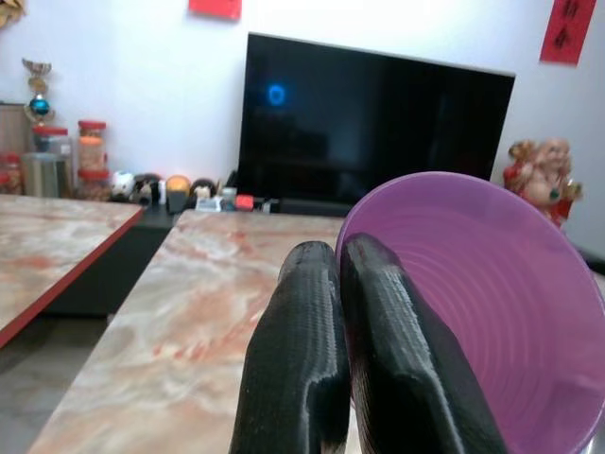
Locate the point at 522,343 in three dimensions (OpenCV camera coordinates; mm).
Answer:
(67, 35, 115)

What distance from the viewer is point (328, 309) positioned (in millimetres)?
65

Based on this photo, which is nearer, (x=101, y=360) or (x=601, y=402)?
(x=601, y=402)

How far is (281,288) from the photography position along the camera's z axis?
75 millimetres

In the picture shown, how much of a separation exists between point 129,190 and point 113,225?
2.729 ft

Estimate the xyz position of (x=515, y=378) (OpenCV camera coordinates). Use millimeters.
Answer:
(63, 44, 111)

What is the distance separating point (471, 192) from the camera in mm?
116

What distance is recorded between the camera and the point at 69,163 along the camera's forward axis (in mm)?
1346

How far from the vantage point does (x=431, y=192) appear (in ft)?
0.384

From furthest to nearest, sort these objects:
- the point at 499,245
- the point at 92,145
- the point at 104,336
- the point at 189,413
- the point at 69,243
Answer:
the point at 92,145, the point at 69,243, the point at 104,336, the point at 189,413, the point at 499,245

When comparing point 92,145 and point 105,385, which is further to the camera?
point 92,145

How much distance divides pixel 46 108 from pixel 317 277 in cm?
179.4

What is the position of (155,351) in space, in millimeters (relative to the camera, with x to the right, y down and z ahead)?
(-152, 129, 396)

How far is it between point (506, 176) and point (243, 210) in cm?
112.4

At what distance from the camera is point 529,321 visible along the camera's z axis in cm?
11.5

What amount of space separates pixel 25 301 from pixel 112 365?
0.186m

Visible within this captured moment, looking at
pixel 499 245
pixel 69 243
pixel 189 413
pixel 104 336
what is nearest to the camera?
pixel 499 245

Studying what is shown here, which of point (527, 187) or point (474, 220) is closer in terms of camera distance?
point (474, 220)

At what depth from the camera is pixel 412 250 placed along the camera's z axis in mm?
130

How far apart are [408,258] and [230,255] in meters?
0.568

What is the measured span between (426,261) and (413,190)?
29mm

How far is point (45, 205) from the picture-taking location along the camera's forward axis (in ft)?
2.880

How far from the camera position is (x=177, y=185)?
156.1 centimetres
